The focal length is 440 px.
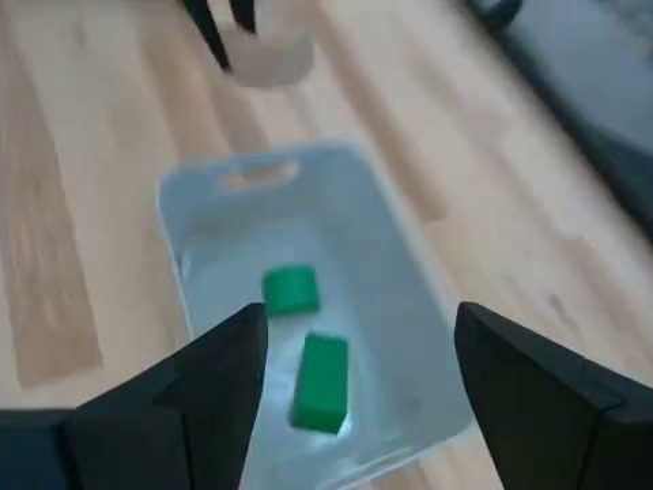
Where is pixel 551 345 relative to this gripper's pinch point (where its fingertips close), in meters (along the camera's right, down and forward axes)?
(0.032, -0.001, -0.029)

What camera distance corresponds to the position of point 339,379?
280 millimetres

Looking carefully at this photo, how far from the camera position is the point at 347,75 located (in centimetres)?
45.4

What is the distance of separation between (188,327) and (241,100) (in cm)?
22.4

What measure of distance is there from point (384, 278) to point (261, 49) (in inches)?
11.11

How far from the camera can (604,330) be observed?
1.187ft

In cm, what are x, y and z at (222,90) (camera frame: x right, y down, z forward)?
(-9.7, -14.4, 40.7)

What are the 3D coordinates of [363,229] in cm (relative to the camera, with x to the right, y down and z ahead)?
(2.7, -1.1, 31.7)

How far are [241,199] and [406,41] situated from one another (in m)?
0.316

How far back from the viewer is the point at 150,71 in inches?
15.71

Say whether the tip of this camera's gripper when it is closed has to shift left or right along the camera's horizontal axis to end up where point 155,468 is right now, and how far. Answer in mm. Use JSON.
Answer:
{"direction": "left", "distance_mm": 29}

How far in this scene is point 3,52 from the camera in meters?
0.374

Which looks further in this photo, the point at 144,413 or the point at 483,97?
the point at 483,97

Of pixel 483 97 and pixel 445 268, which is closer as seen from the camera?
pixel 445 268

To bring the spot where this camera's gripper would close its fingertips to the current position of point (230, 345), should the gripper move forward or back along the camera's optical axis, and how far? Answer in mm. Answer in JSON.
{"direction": "back", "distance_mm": 30}

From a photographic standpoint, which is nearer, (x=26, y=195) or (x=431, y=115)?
(x=26, y=195)

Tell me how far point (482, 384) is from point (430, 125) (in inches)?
15.29

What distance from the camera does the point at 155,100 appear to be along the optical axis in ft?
1.261

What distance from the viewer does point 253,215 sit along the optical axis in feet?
1.097

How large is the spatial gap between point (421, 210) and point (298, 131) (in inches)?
5.18

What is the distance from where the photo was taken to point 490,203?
1.331 feet

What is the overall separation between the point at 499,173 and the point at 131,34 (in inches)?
14.97

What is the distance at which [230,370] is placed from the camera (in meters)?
0.075

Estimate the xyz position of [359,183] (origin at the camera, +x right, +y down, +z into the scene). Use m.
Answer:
(0.023, -0.043, 0.305)

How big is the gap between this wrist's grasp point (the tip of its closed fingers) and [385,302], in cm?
20.8

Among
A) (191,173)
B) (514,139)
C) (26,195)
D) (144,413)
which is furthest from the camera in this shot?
(514,139)

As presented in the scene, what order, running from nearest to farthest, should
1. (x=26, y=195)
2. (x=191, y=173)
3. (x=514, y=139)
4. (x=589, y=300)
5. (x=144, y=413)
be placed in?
(x=144, y=413)
(x=191, y=173)
(x=26, y=195)
(x=589, y=300)
(x=514, y=139)
